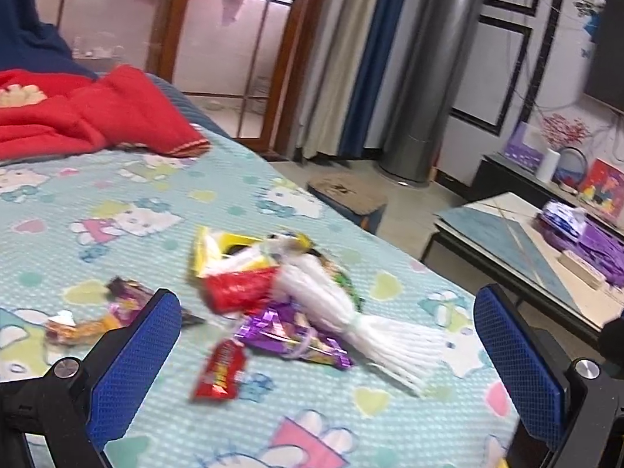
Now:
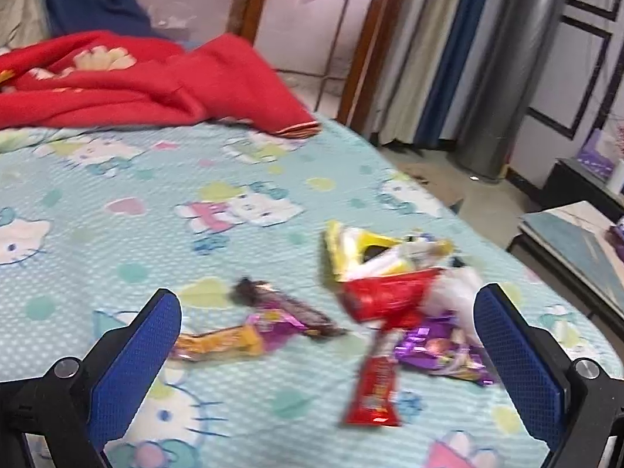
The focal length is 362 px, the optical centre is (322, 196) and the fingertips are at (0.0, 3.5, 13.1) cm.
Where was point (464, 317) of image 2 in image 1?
[303, 302]
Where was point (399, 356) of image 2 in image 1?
[243, 339]
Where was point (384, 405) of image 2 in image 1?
[225, 382]
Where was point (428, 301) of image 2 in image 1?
[275, 289]
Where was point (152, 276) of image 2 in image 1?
[45, 281]
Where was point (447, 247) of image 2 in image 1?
[304, 241]
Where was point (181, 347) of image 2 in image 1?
[61, 334]
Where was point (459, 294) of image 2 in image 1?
[296, 280]
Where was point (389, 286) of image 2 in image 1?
[242, 279]
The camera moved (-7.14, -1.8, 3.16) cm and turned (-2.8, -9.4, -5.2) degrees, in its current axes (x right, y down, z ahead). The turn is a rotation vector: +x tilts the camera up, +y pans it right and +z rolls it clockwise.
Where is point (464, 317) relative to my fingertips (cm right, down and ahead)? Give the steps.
Match in image 1: (303, 302)
Lens distortion: too large to triangulate
Depth by eye ≈ 21.8 cm
Right of the camera ≈ 9.4 cm
Down from the camera ≈ 8.1 cm
From the fingertips = (right, down, depth) − fingertips = (9.4, 8.1, 21.8) − (0.0, 3.5, 13.1) = (9.4, 4.6, 8.7) cm
Between the fingers? no
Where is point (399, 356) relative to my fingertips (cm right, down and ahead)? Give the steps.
Match in image 1: (243, 339)
Lens distortion: too large to triangulate
Depth by eye ≈ 20.7 cm
Right of the camera ≈ 4.8 cm
Down from the camera ≈ 10.0 cm
From the fingertips = (right, down, depth) − fingertips = (4.8, 10.0, 20.7) − (0.0, 3.5, 13.1) = (4.8, 6.5, 7.6) cm
Between the fingers? no
